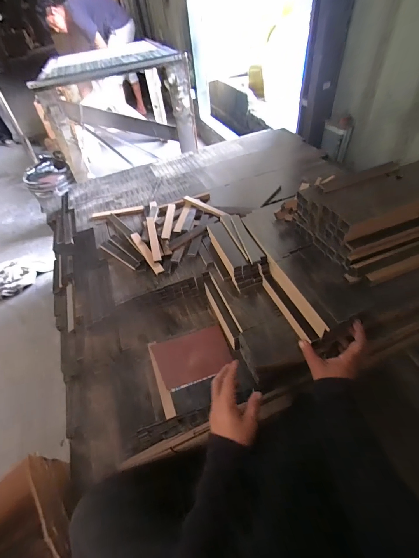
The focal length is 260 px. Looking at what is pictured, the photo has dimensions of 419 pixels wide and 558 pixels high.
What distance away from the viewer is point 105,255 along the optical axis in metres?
0.741

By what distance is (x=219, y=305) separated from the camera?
633 mm

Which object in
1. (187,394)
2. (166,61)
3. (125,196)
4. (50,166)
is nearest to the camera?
(187,394)

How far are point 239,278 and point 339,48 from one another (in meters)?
1.005

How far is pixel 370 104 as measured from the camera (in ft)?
3.191

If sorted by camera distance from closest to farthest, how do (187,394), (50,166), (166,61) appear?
(187,394) < (166,61) < (50,166)

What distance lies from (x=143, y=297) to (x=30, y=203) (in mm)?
2223

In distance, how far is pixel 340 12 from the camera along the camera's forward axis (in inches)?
35.39

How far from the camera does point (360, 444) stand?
1.446 ft

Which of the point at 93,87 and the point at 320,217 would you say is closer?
the point at 320,217

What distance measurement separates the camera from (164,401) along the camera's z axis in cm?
54.9

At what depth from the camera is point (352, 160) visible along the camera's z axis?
114.0cm

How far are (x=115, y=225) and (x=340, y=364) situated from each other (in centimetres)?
71.0

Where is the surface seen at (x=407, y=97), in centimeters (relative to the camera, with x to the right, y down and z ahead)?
(62.6, -57.8, 84.4)

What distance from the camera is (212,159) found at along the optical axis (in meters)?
1.084

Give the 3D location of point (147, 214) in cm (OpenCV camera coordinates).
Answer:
(-20.4, -21.0, 84.1)

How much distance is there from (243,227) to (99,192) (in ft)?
2.142

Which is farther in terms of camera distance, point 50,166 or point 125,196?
point 50,166

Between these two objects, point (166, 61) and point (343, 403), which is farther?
point (166, 61)

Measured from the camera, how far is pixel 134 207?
2.918 ft

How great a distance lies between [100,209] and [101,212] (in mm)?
40

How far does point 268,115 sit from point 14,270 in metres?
2.444

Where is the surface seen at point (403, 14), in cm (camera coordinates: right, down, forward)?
(55.7, -76.5, 75.9)
